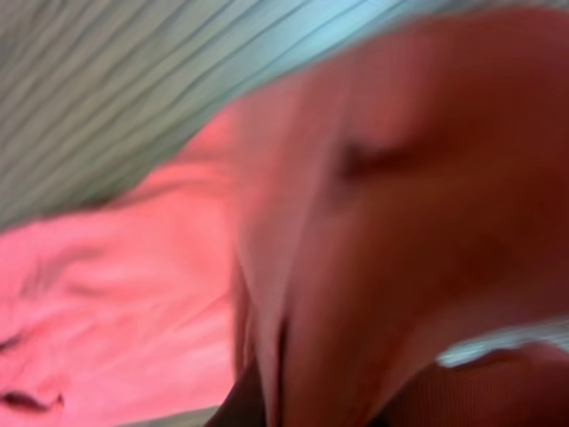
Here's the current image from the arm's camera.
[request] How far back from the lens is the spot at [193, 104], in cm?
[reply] 19.4
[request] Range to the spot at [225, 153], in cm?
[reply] 19.8
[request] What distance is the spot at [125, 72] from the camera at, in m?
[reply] 0.197
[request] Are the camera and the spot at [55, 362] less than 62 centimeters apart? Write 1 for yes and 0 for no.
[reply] 1
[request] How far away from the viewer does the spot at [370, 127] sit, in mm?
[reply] 172
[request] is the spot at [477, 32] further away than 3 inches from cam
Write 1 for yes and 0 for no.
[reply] 1
